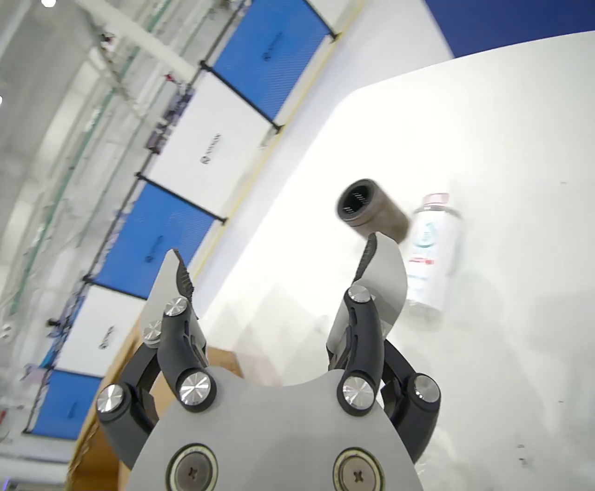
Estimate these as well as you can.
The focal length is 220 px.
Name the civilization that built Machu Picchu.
The Inca civilization built Machu Picchu.

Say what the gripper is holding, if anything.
Nothing, its jaws are open

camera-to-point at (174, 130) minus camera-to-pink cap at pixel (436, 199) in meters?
2.297 m

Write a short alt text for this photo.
Robot gripper above a white table

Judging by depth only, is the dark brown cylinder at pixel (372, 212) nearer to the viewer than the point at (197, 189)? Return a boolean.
True

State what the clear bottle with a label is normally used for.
Holding a drink

